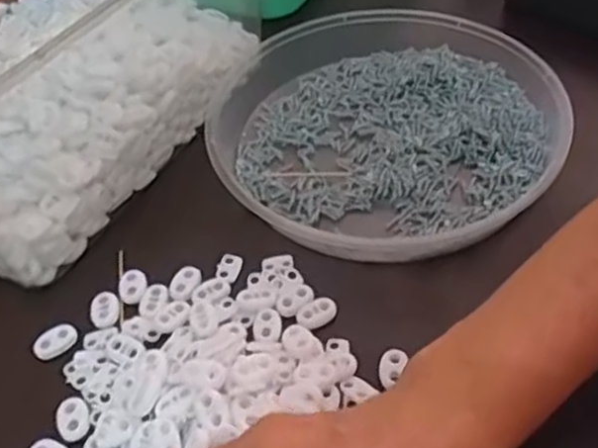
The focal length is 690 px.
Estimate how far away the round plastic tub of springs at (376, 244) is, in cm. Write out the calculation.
Edges: (205, 130), (574, 130)
True span ≈ 25.3 cm
Span in pixels = 574 - 205 = 369 px
Distance = focal length * true span / span in pixels = 690 * 25.3 / 369 = 47.3 cm
